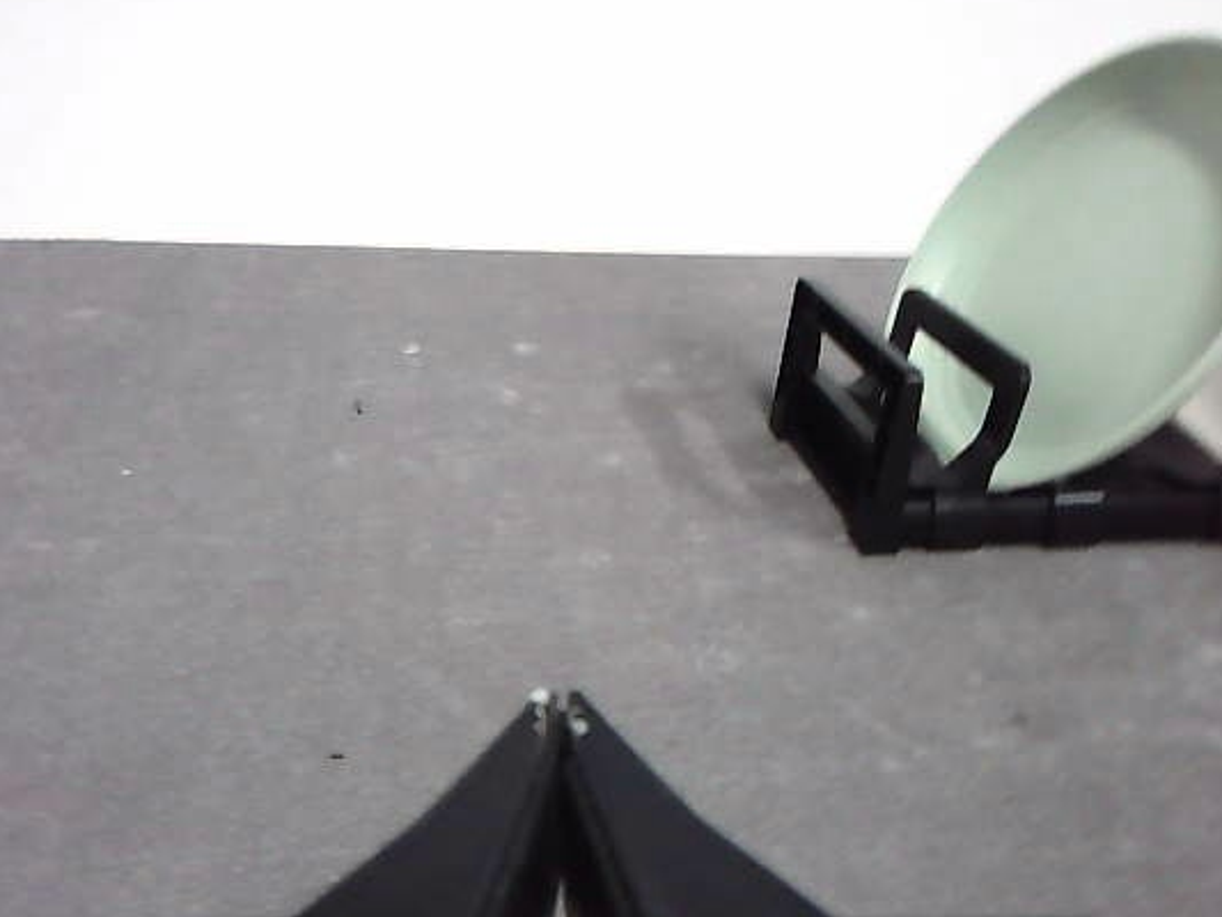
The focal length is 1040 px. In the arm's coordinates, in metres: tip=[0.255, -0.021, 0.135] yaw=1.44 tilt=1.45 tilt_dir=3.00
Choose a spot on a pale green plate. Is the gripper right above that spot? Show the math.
Pale green plate: at (1103, 241)
Spot straight below the gripper: below the image
Error right in the image ≈ 0.239 m
Error up in the image ≈ 0.351 m
Image right, in the arm's axes = (cos(yaw), sin(yaw)) = (cos(1.44), sin(1.44)) = (0.130, 0.991)
Image up, in the arm's axes = (-sin(yaw), cos(yaw)) = (-0.991, 0.130)
Move = error right * image right + error up * image up = 0.239 * (0.130, 0.991) + 0.351 * (-0.991, 0.130) = (-0.317, 0.282) m
Target = tip + move = (0.255, -0.021) + (-0.317, 0.282) = (-0.062, 0.261) m
Distance to move = sqrt((-0.317)^2 + 0.282^2) = 0.424 m
Lined up (within 0.02 m)? 0.424 >= 0.02, so no
